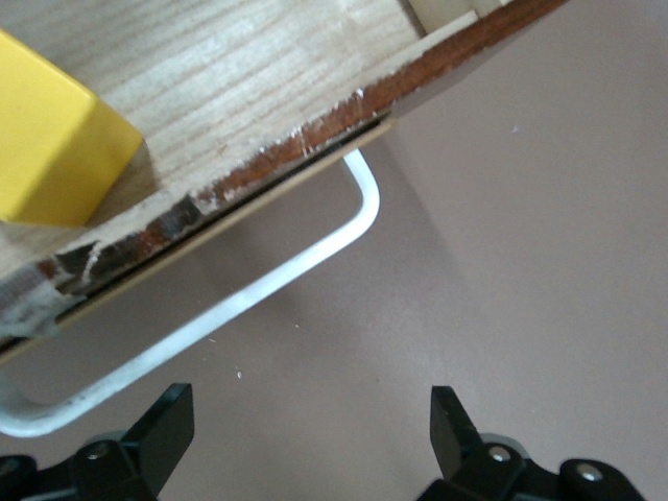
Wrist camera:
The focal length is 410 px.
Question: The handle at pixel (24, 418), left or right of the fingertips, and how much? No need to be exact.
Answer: Left: 10 cm.

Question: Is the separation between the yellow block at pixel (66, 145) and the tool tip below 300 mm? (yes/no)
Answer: Yes.

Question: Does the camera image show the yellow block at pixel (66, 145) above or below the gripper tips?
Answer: Above.

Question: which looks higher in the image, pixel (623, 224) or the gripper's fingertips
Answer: Pixel (623, 224).

